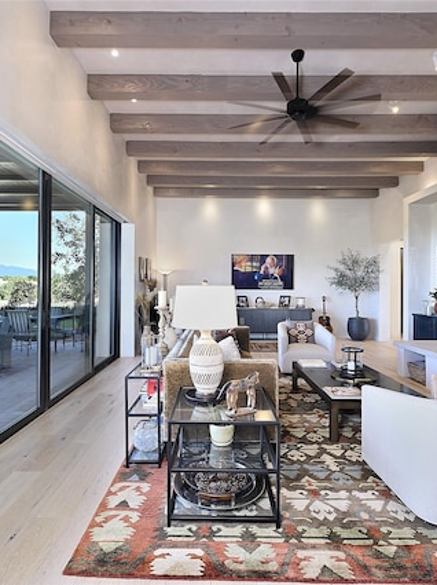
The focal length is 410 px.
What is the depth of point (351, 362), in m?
4.078
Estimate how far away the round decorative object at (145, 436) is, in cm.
311.5
